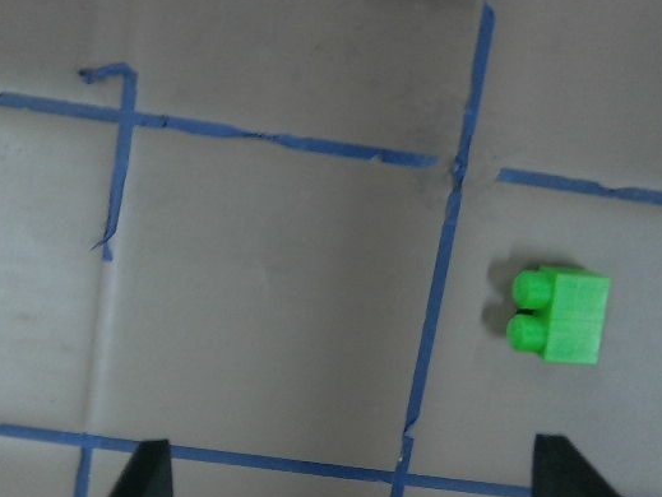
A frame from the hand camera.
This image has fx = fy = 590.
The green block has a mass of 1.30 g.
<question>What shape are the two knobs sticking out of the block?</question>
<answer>Short, round cylinders</answer>
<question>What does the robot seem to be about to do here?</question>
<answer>Possibly pick up the green block</answer>
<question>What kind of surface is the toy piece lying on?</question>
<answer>A flat grey surface marked with blue tape lines</answer>
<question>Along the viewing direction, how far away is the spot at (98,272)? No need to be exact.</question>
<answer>42cm</answer>
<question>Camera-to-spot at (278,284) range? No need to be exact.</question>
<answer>43cm</answer>
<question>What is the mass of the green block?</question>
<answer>1.30 g</answer>
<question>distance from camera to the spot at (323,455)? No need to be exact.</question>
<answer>46cm</answer>
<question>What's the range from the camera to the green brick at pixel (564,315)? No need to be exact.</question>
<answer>41cm</answer>
